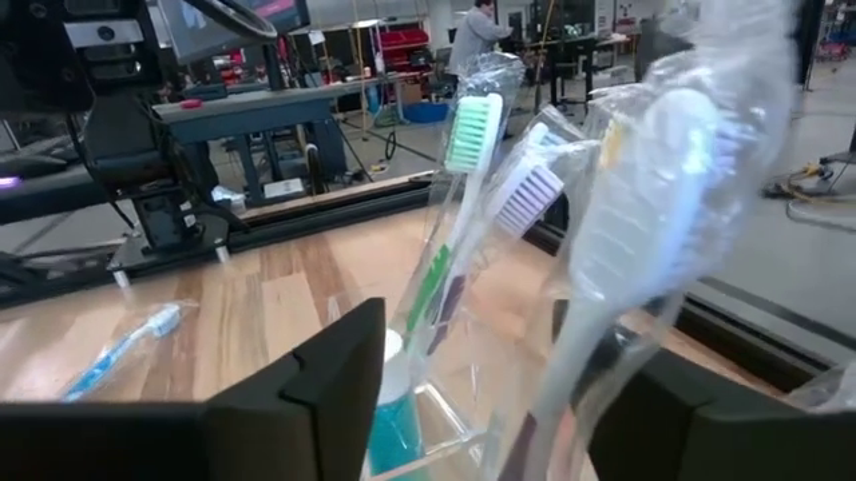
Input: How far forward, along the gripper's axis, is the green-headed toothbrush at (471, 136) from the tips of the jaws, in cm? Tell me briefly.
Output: 6.7 cm.
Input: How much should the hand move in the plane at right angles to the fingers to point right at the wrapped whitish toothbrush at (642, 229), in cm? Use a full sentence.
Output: The move is 2.4 cm to the right and 3.4 cm up.
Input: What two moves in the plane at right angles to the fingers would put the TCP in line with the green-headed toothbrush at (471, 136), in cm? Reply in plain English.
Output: 0.5 cm to the right and 3.6 cm up, then it's aligned.
